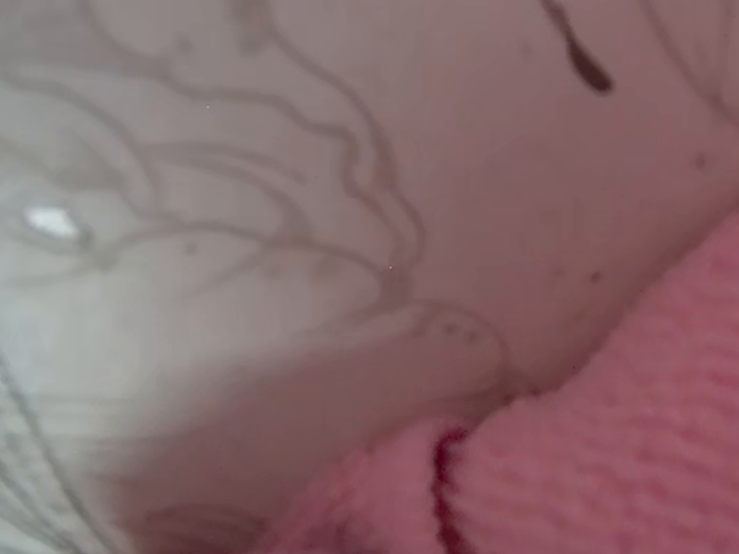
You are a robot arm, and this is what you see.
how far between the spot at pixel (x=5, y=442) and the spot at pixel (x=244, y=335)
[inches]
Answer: roughly 1.0 inches
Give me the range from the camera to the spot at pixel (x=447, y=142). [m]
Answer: roughly 0.061 metres
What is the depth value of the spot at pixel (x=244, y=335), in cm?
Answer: roughly 7.2 centimetres
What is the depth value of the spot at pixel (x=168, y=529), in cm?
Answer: roughly 8.5 centimetres
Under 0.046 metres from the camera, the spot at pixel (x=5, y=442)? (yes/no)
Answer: no
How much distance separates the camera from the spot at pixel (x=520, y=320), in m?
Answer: roughly 0.070 metres
